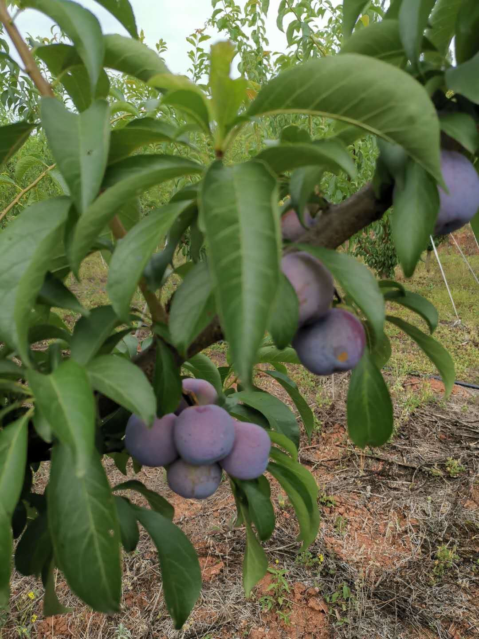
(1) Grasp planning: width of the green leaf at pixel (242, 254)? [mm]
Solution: 32
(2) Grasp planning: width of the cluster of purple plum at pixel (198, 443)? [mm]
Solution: 106
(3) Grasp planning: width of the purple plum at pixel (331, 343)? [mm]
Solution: 45
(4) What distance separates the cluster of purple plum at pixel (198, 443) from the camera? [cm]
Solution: 49.3
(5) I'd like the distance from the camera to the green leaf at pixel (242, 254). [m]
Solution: 0.327
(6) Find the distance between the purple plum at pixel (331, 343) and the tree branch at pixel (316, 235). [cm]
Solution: 6.8
